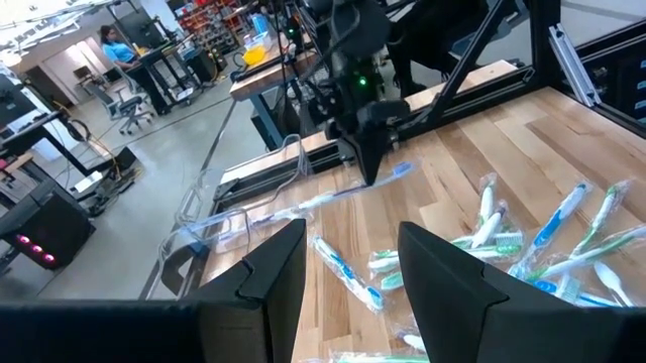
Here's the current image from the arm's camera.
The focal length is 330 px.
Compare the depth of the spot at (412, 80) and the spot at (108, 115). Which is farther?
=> the spot at (108, 115)
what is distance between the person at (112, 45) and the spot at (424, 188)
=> 598 cm
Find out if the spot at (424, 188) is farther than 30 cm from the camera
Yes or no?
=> yes
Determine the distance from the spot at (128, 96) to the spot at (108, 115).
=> 45 cm
